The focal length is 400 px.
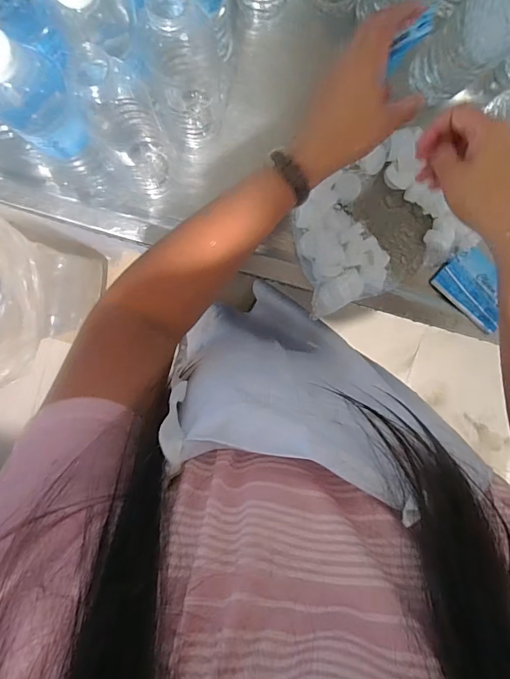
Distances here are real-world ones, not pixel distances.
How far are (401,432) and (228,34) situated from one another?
17.51 inches

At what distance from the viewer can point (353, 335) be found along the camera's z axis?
154.5 centimetres

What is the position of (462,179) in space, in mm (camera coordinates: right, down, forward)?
(168, -129, 324)

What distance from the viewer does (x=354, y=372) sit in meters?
0.363

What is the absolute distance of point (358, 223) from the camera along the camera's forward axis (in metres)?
0.460

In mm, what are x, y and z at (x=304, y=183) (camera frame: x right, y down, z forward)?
(43, -134, 343)

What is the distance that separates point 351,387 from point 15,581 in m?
0.246

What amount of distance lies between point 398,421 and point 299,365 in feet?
0.364

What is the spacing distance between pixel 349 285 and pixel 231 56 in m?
0.291

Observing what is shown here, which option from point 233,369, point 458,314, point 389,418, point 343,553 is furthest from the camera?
point 458,314

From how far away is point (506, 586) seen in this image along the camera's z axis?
19.6cm

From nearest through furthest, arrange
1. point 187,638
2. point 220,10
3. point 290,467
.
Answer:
point 187,638
point 290,467
point 220,10

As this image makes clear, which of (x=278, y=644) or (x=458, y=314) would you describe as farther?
(x=458, y=314)

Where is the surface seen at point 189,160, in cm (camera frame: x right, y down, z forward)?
(-7.7, -21.2, 47.3)

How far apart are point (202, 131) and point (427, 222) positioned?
0.285 m

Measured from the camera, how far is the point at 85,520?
18.8 centimetres

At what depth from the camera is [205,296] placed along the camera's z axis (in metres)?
0.373

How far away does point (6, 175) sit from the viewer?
1.504ft

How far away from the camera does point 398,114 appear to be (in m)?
0.335

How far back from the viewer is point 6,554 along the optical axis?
0.172 meters

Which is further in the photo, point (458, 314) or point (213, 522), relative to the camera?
point (458, 314)

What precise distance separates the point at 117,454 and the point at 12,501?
52 millimetres

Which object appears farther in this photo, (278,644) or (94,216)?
(94,216)
